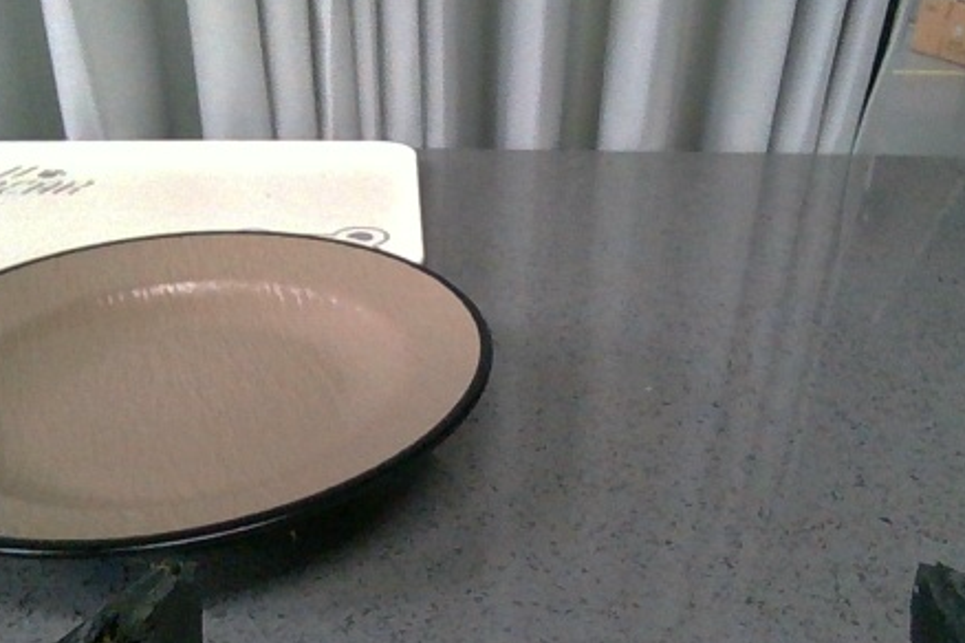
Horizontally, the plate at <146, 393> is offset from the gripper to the left.
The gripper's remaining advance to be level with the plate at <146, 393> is 8.4 in.
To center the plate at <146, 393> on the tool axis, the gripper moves 5.1 in to the left and 3.9 in down.
